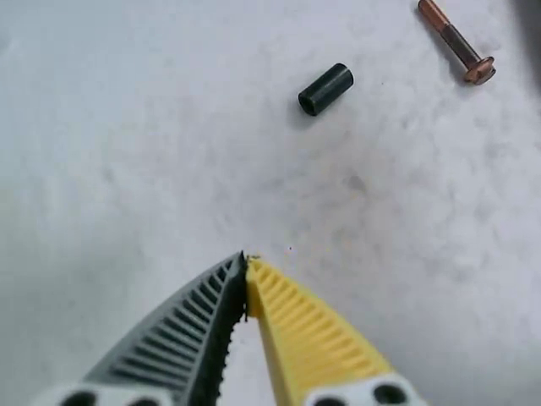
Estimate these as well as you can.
(1) Let's figure out how wide the sleeve is. I need it in centimeters.
Solution: 1.7
(2) I'm curious how long the sleeve is. I need it in centimeters.
Solution: 3.8
(3) What is the depth value of the bolt? I need it in centimeters.
Solution: 26.2
